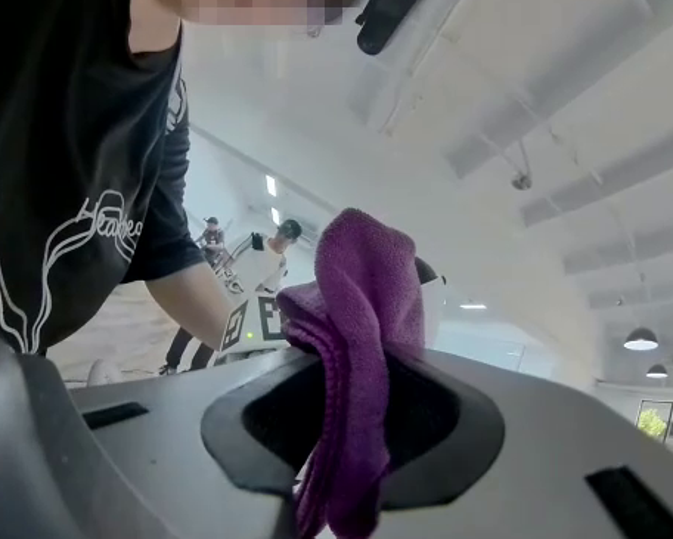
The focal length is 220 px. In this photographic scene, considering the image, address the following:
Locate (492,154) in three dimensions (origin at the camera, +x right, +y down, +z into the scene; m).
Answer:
(1.990, -1.428, 2.191)

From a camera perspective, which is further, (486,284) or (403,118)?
(486,284)

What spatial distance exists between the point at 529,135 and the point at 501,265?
84.75 inches

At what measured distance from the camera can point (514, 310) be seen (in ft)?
10.393

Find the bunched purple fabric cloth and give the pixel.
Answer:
(359,304)

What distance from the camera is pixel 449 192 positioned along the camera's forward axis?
2973 millimetres

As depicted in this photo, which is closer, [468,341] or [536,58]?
[536,58]

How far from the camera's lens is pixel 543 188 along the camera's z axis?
90.50 inches

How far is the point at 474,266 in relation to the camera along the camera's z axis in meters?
3.086

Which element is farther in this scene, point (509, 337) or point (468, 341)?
point (468, 341)

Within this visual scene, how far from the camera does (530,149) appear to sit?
191.5 cm

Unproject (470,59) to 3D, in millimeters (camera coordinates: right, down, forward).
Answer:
(1274, -1999, 1339)

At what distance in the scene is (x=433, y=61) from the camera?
1.481 meters

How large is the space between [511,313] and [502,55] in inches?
146.48

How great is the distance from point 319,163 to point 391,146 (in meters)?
1.086

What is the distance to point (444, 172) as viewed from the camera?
115.11 inches

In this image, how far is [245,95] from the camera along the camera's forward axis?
2.612 m

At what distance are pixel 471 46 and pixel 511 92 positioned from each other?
66.7cm
